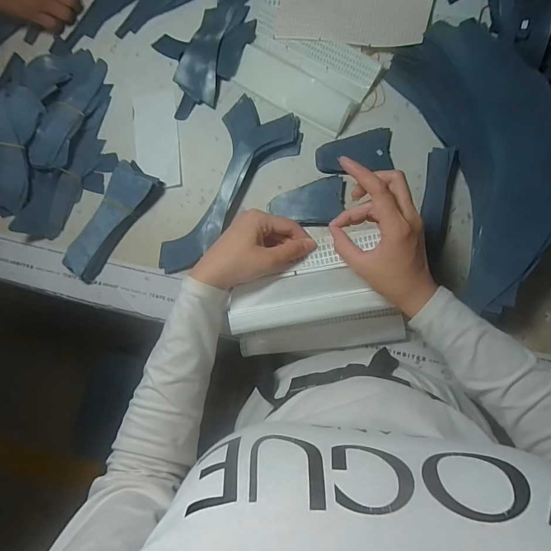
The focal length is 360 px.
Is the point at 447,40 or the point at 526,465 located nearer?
the point at 526,465

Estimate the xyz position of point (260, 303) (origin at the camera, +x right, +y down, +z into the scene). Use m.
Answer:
(-0.015, 0.029, 0.371)

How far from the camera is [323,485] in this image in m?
0.173

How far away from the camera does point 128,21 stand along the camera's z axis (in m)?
0.553

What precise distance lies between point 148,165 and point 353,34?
0.339 meters

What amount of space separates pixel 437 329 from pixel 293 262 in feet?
0.491

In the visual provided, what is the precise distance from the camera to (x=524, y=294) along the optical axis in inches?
16.96

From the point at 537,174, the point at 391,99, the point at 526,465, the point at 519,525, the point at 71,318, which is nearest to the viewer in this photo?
the point at 519,525

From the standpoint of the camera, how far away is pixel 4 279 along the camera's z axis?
547mm

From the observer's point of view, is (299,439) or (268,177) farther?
(268,177)

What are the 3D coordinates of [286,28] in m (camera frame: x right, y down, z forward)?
(0.017, -0.351, 0.510)

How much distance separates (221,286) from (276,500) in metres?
0.210

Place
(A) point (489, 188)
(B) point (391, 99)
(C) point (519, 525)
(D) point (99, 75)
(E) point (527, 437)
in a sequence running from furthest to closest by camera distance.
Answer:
(D) point (99, 75)
(B) point (391, 99)
(A) point (489, 188)
(E) point (527, 437)
(C) point (519, 525)

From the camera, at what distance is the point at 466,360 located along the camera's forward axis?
0.315m

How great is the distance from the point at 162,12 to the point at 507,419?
2.243 feet

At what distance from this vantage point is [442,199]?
1.428 ft

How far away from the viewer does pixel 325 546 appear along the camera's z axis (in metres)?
0.151

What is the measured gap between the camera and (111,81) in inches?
21.59

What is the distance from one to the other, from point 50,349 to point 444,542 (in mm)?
2332

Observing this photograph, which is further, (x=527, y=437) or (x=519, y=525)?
(x=527, y=437)

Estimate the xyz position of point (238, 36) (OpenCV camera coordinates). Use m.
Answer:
(-0.052, -0.337, 0.508)

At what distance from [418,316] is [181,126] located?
42.1cm

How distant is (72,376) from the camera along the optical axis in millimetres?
2126
